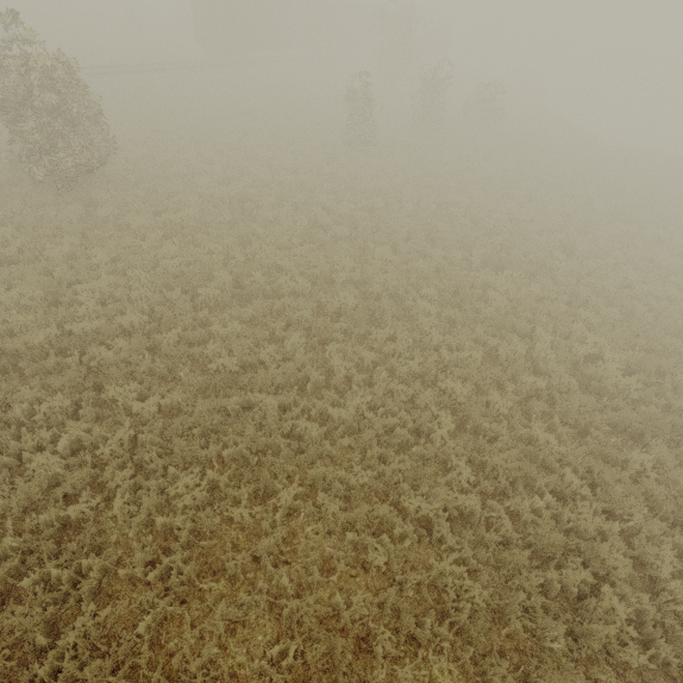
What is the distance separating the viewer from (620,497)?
679cm

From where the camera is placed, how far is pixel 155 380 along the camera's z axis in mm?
7590

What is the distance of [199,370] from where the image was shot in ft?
27.3

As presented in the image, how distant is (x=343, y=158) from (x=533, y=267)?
415 inches

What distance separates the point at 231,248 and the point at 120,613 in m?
9.15

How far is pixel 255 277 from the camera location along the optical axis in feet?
33.1

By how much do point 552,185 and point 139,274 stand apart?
774 inches

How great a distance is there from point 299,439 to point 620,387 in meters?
7.59

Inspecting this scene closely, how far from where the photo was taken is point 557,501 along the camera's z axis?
7194 mm

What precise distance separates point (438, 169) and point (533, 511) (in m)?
17.3

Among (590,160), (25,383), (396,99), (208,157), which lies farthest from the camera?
(396,99)

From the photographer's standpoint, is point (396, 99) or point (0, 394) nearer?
point (0, 394)

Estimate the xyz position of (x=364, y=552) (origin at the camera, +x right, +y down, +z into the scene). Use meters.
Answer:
(0.37, 3.33, 6.13)

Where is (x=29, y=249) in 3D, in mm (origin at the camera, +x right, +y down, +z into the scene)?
(-8577, -2542, 10401)

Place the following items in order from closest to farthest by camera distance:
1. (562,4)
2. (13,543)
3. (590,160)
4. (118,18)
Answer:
(13,543) < (590,160) < (118,18) < (562,4)

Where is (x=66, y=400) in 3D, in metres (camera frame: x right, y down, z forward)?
(-5.02, 1.07, 6.99)

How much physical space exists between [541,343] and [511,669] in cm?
672

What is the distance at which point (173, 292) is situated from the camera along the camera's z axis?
9.51 m

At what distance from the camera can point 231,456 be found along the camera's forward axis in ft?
22.7

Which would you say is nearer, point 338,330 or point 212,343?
point 212,343

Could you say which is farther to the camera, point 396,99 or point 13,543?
point 396,99

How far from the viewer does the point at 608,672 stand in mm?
5434

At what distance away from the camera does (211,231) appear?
1201cm
